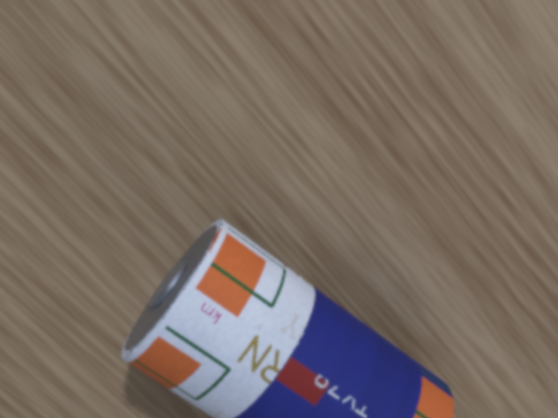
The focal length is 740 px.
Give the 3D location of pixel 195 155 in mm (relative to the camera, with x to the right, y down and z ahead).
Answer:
(-17, -11, 152)

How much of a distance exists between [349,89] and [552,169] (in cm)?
4.4

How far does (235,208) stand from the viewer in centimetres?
15.6

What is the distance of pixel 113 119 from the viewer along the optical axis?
5.92 inches

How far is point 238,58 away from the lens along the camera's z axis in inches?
5.61

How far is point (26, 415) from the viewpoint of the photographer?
0.19m

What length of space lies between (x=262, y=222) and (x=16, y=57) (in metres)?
0.06

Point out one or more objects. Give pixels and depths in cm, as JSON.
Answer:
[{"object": "battery", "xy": [293, 372], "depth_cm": 13.5}]

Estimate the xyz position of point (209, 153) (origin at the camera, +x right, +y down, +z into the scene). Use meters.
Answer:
(-0.014, -0.011, 0.151)

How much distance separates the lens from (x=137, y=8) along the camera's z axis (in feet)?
0.46

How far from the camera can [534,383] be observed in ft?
0.55

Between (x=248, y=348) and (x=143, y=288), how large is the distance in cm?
4.2

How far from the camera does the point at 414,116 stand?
0.14 metres

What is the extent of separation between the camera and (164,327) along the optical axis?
130 mm
